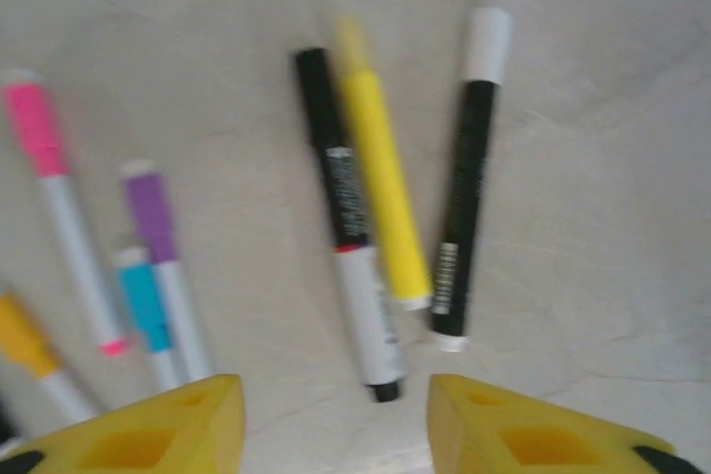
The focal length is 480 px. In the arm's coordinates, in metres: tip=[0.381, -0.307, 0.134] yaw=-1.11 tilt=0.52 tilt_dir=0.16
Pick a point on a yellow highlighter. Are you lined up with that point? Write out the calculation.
Yellow highlighter: at (396, 236)
Going straight down, the gripper lands at: (290, 315)
Gap right in the picture: about 0.042 m
Gap up in the picture: about 0.033 m
Picture right, in the arm's axes = (cos(yaw), sin(yaw)) = (cos(-1.11), sin(-1.11)) = (0.445, -0.896)
Picture up, in the arm's axes = (-sin(yaw), cos(yaw)) = (0.896, 0.445)
Move = gap right * picture right + gap up * picture up = 0.042 * (0.445, -0.896) + 0.033 * (0.896, 0.445) = (0.048, -0.023) m
Goal = tip + move = (0.381, -0.307) + (0.048, -0.023) = (0.429, -0.330) m
Length of the move = sqrt(0.048^2 + (-0.023)^2) = 0.053 m
Lined up (within 0.02 m)? 0.053 >= 0.02, so no
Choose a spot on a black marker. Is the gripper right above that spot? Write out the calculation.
Black marker: at (491, 22)
Going straight down, the gripper lands at: (290, 315)
Gap right in the picture: about 0.090 m
Gap up in the picture: about 0.127 m
Picture right, in the arm's axes = (cos(yaw), sin(yaw)) = (cos(-1.11), sin(-1.11)) = (0.445, -0.896)
Picture up, in the arm's axes = (-sin(yaw), cos(yaw)) = (0.896, 0.445)
Move = gap right * picture right + gap up * picture up = 0.090 * (0.445, -0.896) + 0.127 * (0.896, 0.445) = (0.154, -0.024) m
Goal = tip + move = (0.381, -0.307) + (0.154, -0.024) = (0.535, -0.331) m
Length of the move = sqrt(0.154^2 + (-0.024)^2) = 0.156 m
Lined up (within 0.02 m)? 0.156 >= 0.02, so no
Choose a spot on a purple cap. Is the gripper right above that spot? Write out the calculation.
Purple cap: at (144, 183)
Going straight down, the gripper lands at: (290, 315)
Gap right in the picture: about -0.056 m
Gap up in the picture: about 0.054 m
Picture right, in the arm's axes = (cos(yaw), sin(yaw)) = (cos(-1.11), sin(-1.11)) = (0.445, -0.896)
Picture up, in the arm's axes = (-sin(yaw), cos(yaw)) = (0.896, 0.445)
Move = gap right * picture right + gap up * picture up = -0.056 * (0.445, -0.896) + 0.054 * (0.896, 0.445) = (0.023, 0.074) m
Goal = tip + move = (0.381, -0.307) + (0.023, 0.074) = (0.404, -0.233) m
Length of the move = sqrt(0.023^2 + 0.074^2) = 0.077 m
Lined up (within 0.02 m)? 0.077 >= 0.02, so no
